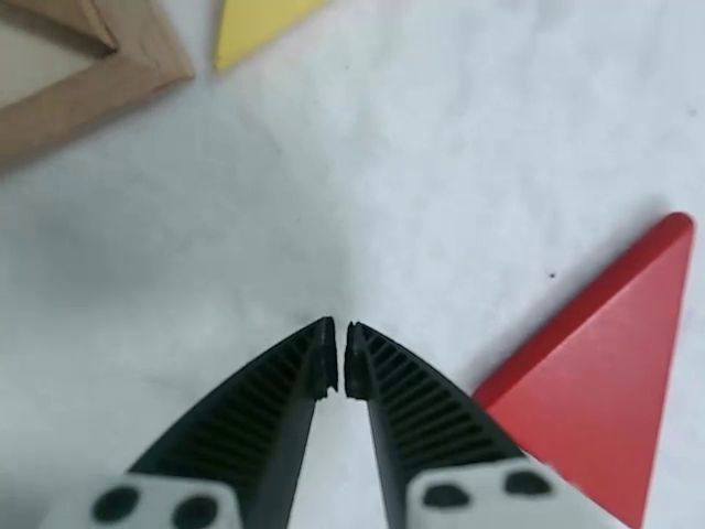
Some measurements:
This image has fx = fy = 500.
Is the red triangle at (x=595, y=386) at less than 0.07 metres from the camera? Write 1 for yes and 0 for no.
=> 0
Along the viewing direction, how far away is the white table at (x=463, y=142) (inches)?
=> About 4.5 inches
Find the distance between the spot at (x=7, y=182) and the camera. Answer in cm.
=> About 11.9 centimetres
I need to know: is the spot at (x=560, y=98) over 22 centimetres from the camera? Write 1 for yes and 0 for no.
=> 0
